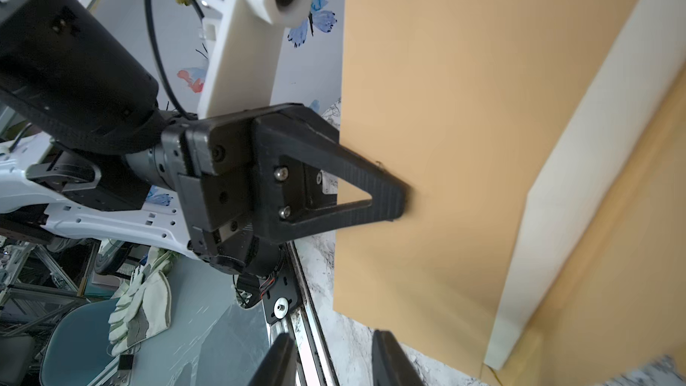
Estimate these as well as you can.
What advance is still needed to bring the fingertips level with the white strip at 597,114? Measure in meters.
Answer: 0.012
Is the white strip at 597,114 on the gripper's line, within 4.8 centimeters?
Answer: nope
